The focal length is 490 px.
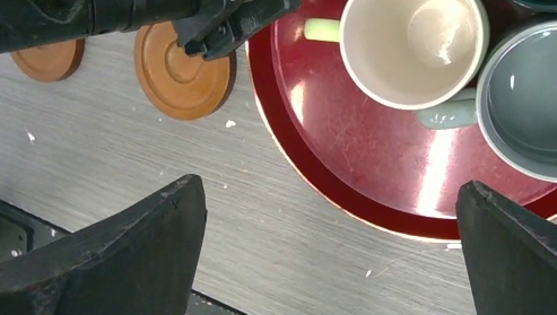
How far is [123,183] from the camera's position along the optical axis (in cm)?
55.2

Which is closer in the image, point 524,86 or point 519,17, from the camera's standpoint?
point 524,86

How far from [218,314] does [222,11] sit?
36.6 cm

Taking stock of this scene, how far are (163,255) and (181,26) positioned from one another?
0.659 ft

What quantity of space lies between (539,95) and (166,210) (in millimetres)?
265

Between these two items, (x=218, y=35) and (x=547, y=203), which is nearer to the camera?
(x=218, y=35)

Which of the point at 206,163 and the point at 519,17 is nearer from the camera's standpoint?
the point at 519,17

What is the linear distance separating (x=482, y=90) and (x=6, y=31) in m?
0.236

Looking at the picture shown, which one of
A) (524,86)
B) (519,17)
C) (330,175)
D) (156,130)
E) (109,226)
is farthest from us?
(156,130)

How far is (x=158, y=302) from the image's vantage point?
0.383 feet

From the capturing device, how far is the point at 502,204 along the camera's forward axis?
0.111m

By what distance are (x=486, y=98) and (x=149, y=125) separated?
0.348 meters

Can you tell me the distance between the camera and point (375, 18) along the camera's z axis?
0.289 meters

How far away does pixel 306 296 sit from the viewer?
471 mm

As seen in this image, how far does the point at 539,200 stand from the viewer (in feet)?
1.109

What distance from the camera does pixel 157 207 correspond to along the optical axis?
120 mm

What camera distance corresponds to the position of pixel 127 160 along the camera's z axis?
0.541m

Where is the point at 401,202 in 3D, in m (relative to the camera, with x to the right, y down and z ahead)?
(0.102, 0.037, 0.398)

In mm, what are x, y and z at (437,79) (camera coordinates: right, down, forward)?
(98, -48, 289)

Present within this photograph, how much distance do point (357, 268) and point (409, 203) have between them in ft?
0.270

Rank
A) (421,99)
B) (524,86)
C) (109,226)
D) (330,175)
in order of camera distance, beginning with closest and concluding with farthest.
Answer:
(109,226) < (421,99) < (524,86) < (330,175)

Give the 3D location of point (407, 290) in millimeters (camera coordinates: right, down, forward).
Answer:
(112, 115, 419)

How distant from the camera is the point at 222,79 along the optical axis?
445mm
